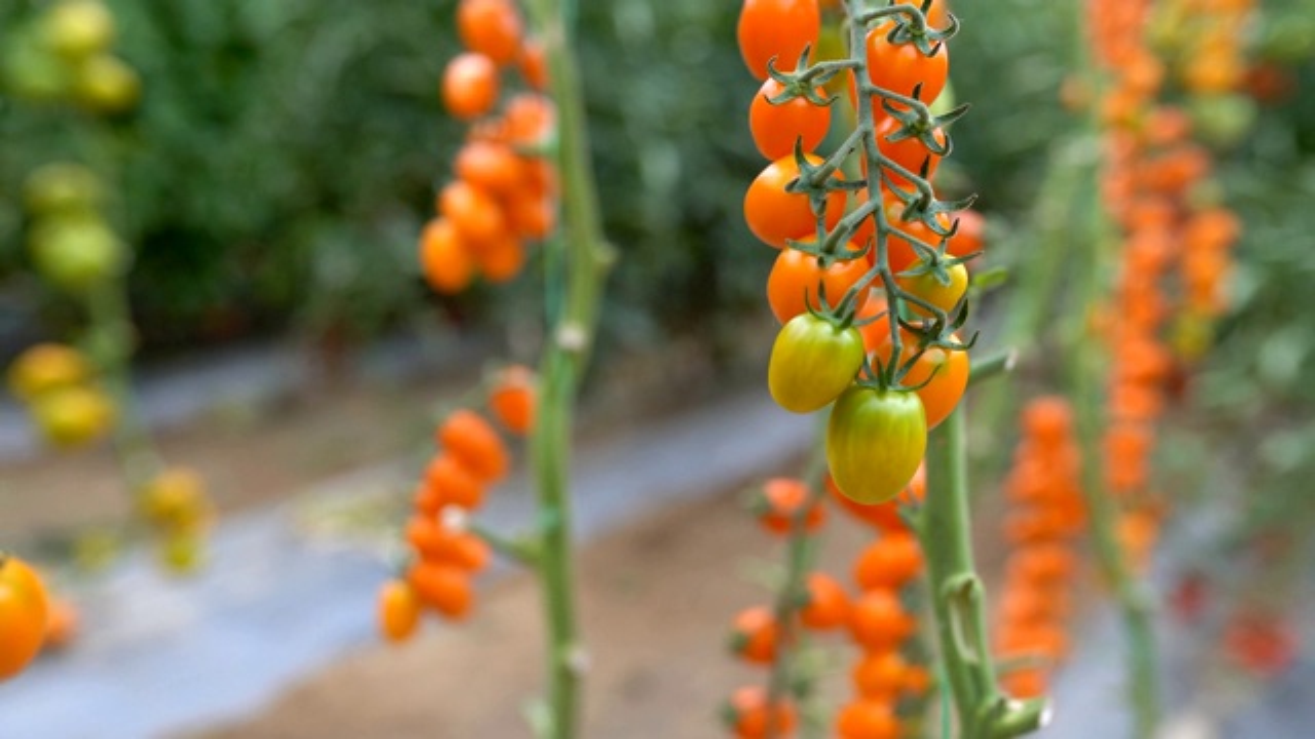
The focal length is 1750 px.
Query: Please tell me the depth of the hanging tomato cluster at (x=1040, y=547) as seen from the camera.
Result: 43.0 in
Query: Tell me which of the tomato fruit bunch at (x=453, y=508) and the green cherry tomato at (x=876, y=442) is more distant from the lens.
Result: the tomato fruit bunch
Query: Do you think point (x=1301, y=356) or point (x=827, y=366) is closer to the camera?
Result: point (x=827, y=366)
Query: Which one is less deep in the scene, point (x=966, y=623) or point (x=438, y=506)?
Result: point (x=966, y=623)
